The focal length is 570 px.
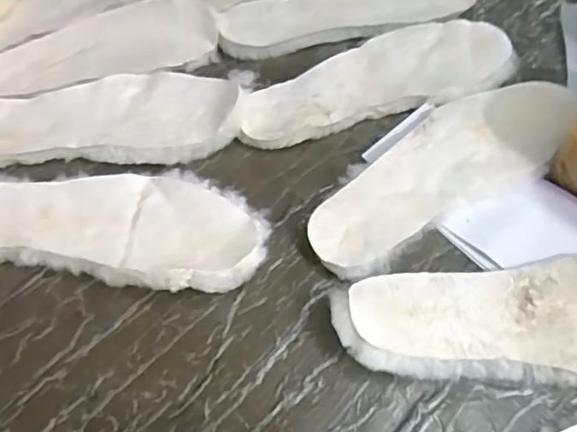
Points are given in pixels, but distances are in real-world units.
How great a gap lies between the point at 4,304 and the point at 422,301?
317mm

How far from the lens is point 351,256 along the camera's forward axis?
43.0 centimetres

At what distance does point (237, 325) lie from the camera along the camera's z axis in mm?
424

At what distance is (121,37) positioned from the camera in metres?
0.558

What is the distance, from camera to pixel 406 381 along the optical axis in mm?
397

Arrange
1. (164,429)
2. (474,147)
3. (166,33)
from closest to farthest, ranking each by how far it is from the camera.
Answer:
(164,429), (474,147), (166,33)

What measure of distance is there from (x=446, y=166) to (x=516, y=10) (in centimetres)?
24.0

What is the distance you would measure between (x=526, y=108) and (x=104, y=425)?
427 mm

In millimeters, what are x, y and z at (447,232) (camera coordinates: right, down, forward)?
(126, 13, 451)

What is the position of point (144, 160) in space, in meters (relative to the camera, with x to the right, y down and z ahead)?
(-0.125, -0.048, 0.488)

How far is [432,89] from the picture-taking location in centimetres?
51.6

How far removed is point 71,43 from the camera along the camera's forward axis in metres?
0.560

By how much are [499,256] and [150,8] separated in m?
0.406

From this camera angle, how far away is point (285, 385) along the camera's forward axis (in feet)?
1.311

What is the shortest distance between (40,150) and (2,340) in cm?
16.8

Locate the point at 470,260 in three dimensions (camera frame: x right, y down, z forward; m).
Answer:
(0.142, 0.035, 0.445)

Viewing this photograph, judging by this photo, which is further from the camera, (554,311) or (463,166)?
(463,166)

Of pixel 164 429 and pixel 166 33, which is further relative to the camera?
pixel 166 33

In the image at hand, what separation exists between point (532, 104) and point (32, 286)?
450 millimetres

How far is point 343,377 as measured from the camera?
0.402m

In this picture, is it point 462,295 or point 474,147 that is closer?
point 462,295

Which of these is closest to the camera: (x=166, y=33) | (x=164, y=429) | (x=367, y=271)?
(x=164, y=429)

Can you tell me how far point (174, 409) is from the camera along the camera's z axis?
1.284ft
